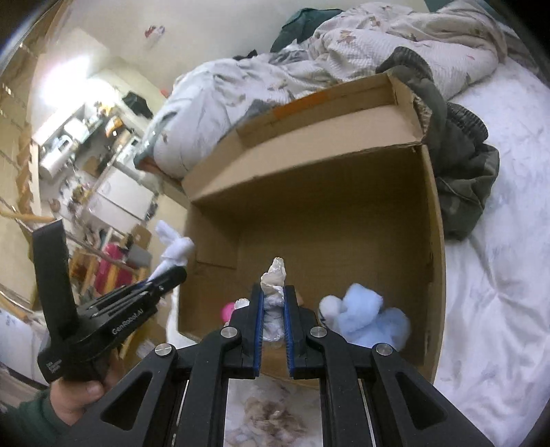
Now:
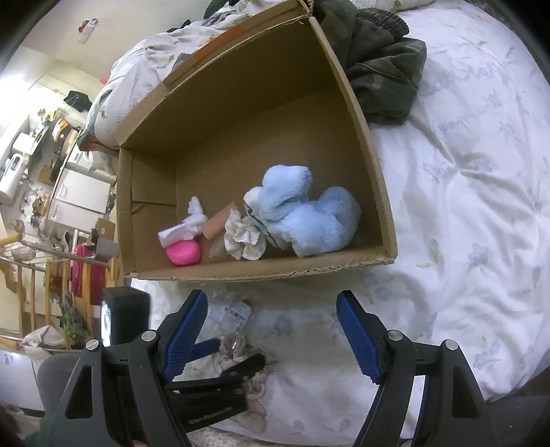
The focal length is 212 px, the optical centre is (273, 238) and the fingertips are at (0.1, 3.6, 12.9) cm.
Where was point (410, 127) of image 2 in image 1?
[468, 246]
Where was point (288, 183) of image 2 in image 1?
[366, 313]
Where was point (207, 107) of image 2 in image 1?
[292, 194]
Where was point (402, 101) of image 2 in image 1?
[469, 223]
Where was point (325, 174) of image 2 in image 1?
[389, 290]
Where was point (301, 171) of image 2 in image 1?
[378, 302]
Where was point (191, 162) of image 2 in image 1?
[258, 233]
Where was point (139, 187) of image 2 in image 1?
[204, 248]
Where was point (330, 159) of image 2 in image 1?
[396, 276]
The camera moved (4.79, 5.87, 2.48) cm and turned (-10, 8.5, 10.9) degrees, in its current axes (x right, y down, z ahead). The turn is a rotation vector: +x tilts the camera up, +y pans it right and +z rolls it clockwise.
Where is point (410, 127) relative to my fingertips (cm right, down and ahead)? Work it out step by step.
Same point in image 1: (468, 246)
Lens distortion: too large to triangulate
Depth by eye ~ 17.0 cm
Right of the camera ~ 14.9 cm
Down from the camera ~ -12.0 cm
From the fingertips = (right, down, depth) - fingertips = (14.9, -12.0, 17.0) - (0.1, 3.6, 12.9) = (14.8, -15.6, 4.1) cm
Would the fingertips close on that exact spot? no
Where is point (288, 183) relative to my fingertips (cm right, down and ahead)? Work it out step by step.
Same point in image 1: (366, 313)
Lens distortion: too large to triangulate
Depth by eye ~ 14.3 cm
Right of the camera = (x - centre x) * depth / focal length = (288 - 273) * 14.3 / 212 = 1.0 cm
Down from the camera = (y - centre y) * depth / focal length = (183 - 238) * 14.3 / 212 = -3.7 cm
From the fingertips = (right, down, depth) - fingertips = (1.0, -3.7, 14.3) - (0.1, 3.6, 12.9) = (0.9, -7.3, 1.4) cm
Would the fingertips close on that exact spot? no
